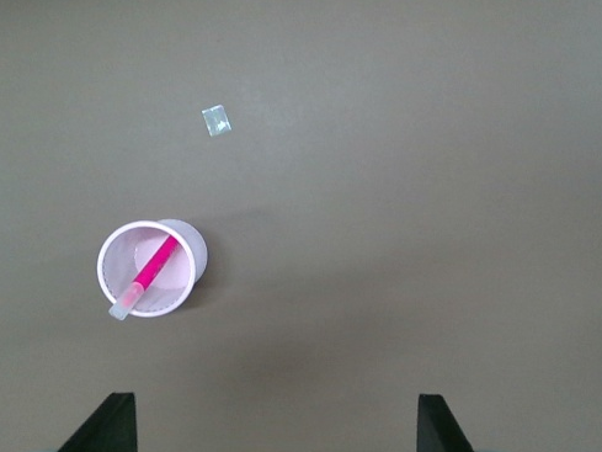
The gripper is lined up with the cup once it moves 17.7 cm to the left and 0.8 cm up.
Along the gripper's pointing direction, the cup lies ahead of the fingertips by 33.0 cm.
Getting the TCP in line with the small white scrap near (216, 120) takes 9.3 cm to the left and 14.5 cm up.
The pink marker sits 31.2 cm from the gripper's fingertips.
In the gripper's forward direction, the gap from the tips to the small white scrap near (216, 120) measures 37.6 cm.
